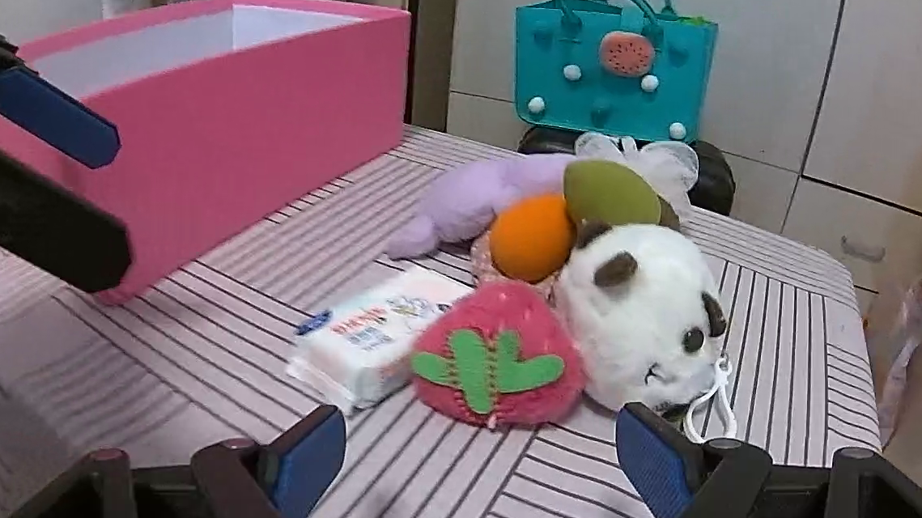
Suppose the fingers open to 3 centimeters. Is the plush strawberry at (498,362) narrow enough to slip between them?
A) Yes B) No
B
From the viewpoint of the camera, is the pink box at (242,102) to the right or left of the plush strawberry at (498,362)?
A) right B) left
B
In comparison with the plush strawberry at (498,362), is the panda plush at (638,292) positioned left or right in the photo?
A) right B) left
A
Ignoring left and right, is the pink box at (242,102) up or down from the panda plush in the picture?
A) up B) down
A
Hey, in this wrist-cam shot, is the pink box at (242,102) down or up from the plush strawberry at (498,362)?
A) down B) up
B
